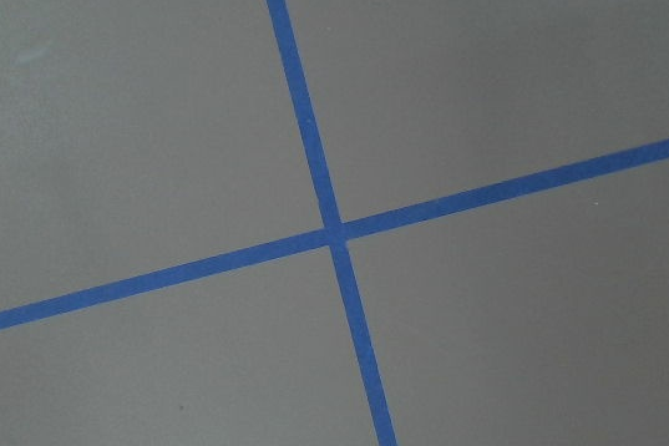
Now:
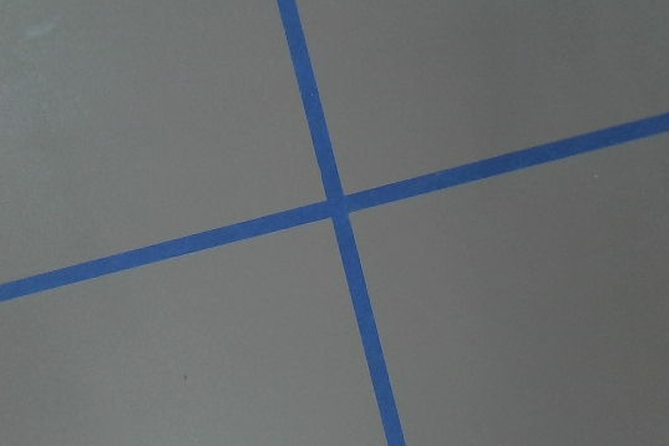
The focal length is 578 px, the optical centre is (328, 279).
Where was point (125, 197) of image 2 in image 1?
[119, 225]
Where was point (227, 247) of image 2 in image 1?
[223, 275]
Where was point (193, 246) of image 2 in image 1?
[189, 274]
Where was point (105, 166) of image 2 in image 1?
[98, 193]
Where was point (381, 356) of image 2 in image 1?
[380, 386]
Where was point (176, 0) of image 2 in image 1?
[170, 25]
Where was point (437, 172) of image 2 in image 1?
[436, 200]
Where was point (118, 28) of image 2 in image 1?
[111, 53]
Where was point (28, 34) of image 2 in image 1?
[19, 59]
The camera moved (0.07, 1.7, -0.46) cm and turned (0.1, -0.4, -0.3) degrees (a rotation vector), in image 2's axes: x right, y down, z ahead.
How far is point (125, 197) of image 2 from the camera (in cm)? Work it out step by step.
Match in image 1: (119, 225)
Lens distortion: small
Without the rotation = (119, 225) rotated by (-0.1, 0.4, 0.3) degrees = (124, 225)
Shift in y = 225 - 197 = 28 px
Pixels from centre = 225 - 279 = -54 px
Depth = (focal length · move down - pixels from centre · move ahead) / shift = (578 · 1.7 - (-54) · (-0.46)) / 28 = (982.6 - 24.84) / 28 = 957.76 / 28 = 34.2 cm
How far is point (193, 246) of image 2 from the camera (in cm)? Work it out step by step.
Match in image 1: (189, 274)
Lens distortion: small
Without the rotation = (189, 274) rotated by (-0.1, 0.4, 0.3) degrees = (193, 274)
Shift in y = 274 - 246 = 28 px
Pixels from centre = 274 - 279 = -5 px
Depth = (focal length · move down - pixels from centre · move ahead) / shift = (578 · 1.7 - (-5) · (-0.46)) / 28 = (982.6 - 2.3) / 28 = 980.3 / 28 = 35.0 cm
